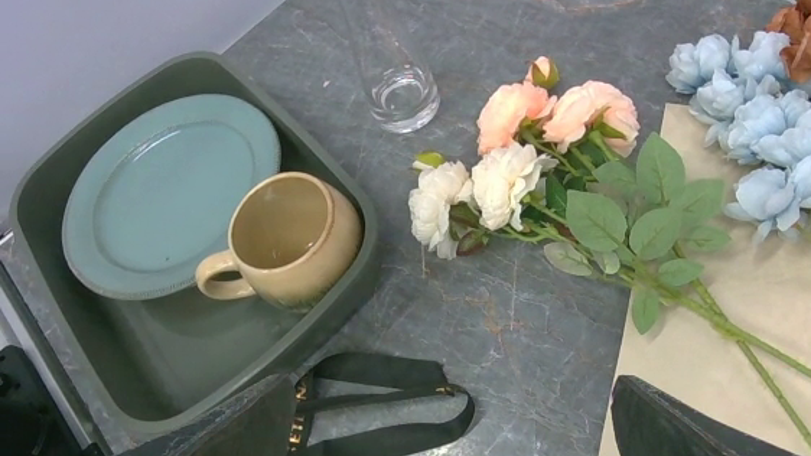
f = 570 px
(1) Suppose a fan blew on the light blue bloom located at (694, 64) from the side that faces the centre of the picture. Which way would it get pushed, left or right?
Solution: right
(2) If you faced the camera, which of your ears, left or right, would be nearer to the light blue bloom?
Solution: left
